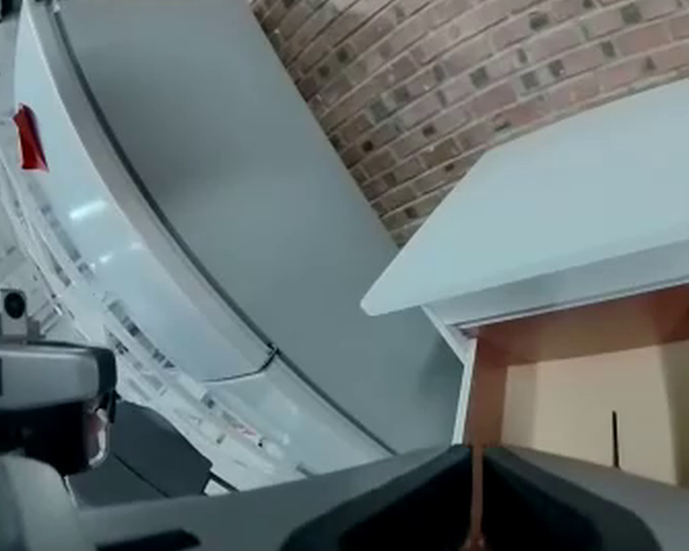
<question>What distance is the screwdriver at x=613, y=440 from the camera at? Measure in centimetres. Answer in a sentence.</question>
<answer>Its depth is about 24.1 cm.</answer>
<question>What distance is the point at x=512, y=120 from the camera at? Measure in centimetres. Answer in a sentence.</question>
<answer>Its depth is about 62.6 cm.</answer>
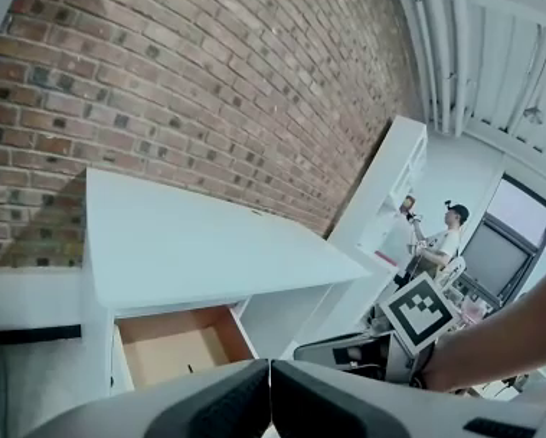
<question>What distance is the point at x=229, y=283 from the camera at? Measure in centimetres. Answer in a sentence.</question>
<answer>Its depth is about 38.8 cm.</answer>
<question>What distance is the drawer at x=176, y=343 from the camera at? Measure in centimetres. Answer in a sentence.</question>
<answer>Its depth is about 45.0 cm.</answer>
